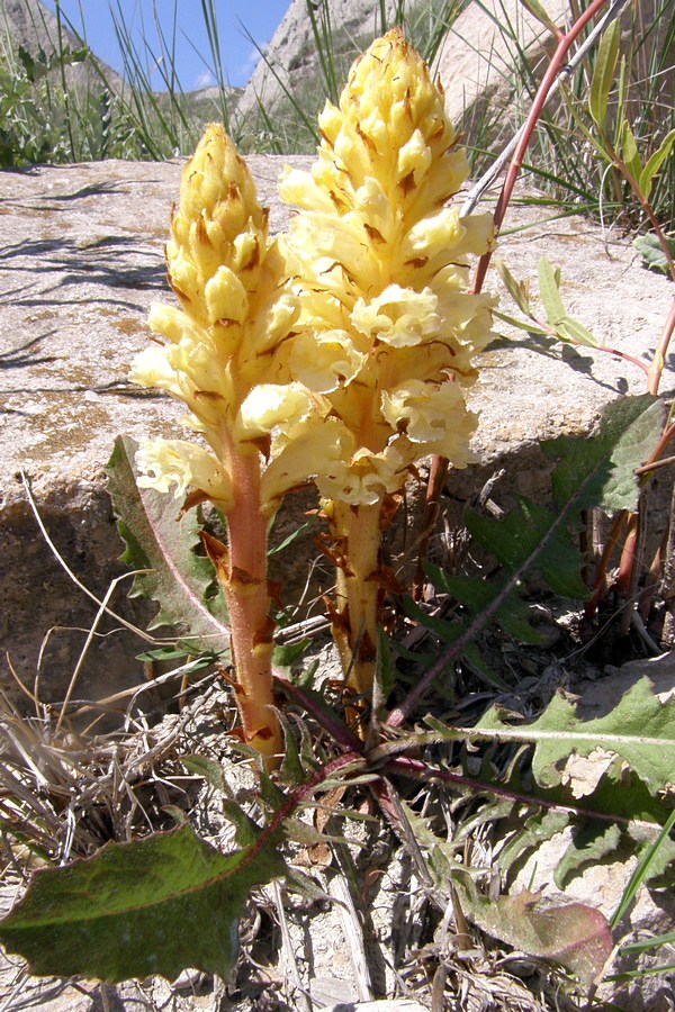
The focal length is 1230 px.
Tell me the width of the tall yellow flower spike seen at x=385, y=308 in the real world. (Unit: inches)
~2 inches.

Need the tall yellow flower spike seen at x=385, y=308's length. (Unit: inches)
~7 inches.

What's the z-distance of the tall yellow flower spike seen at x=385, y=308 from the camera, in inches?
~13 inches.

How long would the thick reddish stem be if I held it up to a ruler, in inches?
~3 inches.

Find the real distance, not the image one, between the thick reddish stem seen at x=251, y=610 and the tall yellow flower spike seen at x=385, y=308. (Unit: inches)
~4 inches.

